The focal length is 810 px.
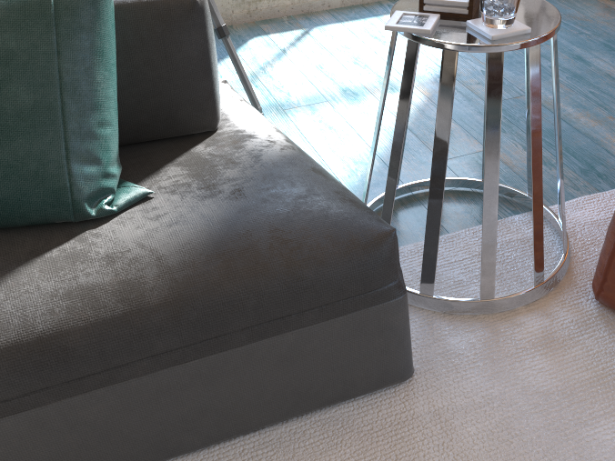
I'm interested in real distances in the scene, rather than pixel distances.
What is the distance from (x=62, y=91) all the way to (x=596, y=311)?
121 cm

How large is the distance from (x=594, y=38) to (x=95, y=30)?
2252 mm

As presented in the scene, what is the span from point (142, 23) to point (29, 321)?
2.16 feet

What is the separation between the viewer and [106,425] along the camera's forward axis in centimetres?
142

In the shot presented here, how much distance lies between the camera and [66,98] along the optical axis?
1.44 m

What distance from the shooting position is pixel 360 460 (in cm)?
149

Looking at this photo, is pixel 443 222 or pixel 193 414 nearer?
pixel 193 414

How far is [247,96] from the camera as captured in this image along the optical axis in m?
2.61

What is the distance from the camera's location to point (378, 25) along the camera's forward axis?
3295mm

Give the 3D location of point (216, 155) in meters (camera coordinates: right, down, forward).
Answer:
(-0.19, -0.16, 1.69)

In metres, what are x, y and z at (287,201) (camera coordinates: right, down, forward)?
(-0.04, -0.06, 1.54)

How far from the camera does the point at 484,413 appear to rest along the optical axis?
5.15ft

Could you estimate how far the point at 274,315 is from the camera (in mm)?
1435

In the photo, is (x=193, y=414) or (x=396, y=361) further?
(x=396, y=361)

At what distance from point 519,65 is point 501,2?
1.46m

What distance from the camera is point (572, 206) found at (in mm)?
2135

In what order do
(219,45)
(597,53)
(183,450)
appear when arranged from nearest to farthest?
1. (183,450)
2. (597,53)
3. (219,45)

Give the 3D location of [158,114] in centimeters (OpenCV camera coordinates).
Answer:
(-32, -25, 173)

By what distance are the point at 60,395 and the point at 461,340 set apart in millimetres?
831

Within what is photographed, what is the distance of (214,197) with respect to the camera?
1.54 meters

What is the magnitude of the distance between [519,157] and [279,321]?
121cm

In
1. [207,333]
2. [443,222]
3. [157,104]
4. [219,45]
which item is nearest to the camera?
[207,333]
